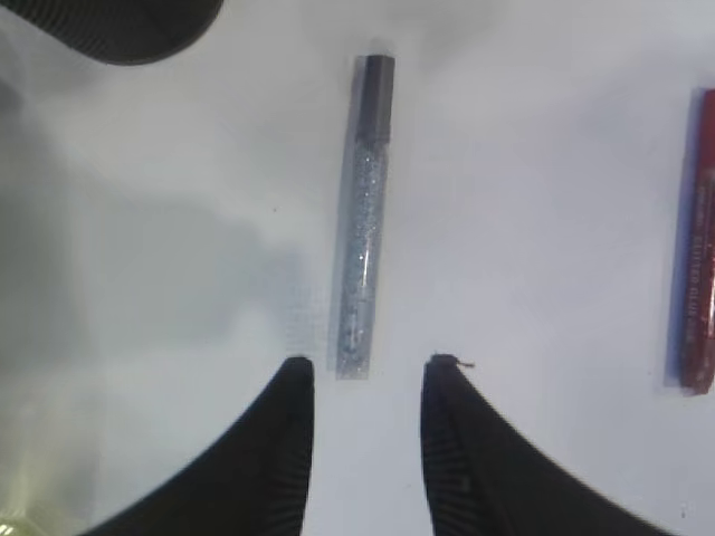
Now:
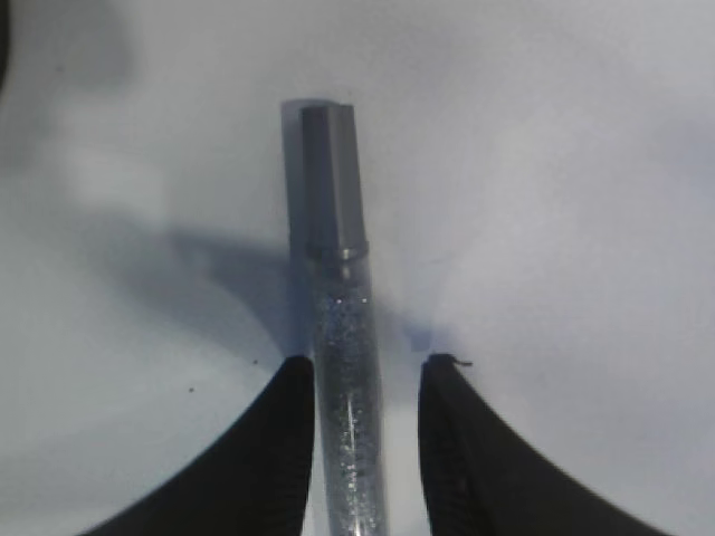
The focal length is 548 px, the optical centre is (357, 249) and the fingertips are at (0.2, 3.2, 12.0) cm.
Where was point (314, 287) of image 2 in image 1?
[357, 154]
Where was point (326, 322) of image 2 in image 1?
[361, 172]
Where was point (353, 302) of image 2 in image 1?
[378, 164]
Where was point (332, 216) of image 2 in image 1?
[374, 114]
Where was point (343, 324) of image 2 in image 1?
[370, 175]
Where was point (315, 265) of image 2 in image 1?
[360, 142]
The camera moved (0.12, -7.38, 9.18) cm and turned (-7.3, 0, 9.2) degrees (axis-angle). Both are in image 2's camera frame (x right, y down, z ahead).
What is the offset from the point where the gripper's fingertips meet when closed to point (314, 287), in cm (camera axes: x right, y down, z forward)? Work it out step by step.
Same point in image 1: (357, 154)
Lens distortion: small
With the camera's turn undone = (357, 154) rotated by (7.3, 0, -9.2) degrees = (336, 82)
Shift in y = 82 - 287 = -205 px
Pixels from centre = 82 - 249 = -167 px
Depth = (focal length * move down - pixels from centre * move ahead) / shift = (548 * (-7.38) - (-167) * 9.18) / (-205) = (-4044.24 - (-1533.06)) / (-205) = -2511.18 / (-205) = 12.2 cm
Right of the camera = (x - centre x) * depth / focal length = (314 - 357) * 12.2 / 548 = -1.0 cm
Down from the camera = (y - centre y) * depth / focal length = (287 - 249) * 12.2 / 548 = 0.8 cm
Offset = (right, down, depth) - fingertips = (-1.0, 0.8, 12.2) - (0.2, 3.2, 12.0) = (-1.2, -2.4, 0.2) cm
Between the fingers? no
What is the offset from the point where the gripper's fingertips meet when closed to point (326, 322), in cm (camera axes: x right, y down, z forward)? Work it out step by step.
Same point in image 1: (361, 172)
Lens distortion: small
With the camera's turn undone = (361, 172) rotated by (7.3, 0, -9.2) degrees = (343, 100)
Shift in y = 100 - 322 = -222 px
Pixels from centre = 100 - 249 = -149 px
Depth = (focal length * move down - pixels from centre * move ahead) / shift = (548 * (-7.38) - (-149) * 9.18) / (-222) = (-4044.24 - (-1367.82)) / (-222) = -2676.42 / (-222) = 12.1 cm
Right of the camera = (x - centre x) * depth / focal length = (326 - 357) * 12.1 / 548 = -0.7 cm
Down from the camera = (y - centre y) * depth / focal length = (322 - 249) * 12.1 / 548 = 1.6 cm
Offset = (right, down, depth) - fingertips = (-0.7, 1.6, 12.1) - (0.2, 3.2, 12.0) = (-0.9, -1.6, 0.1) cm
Between the fingers? maybe
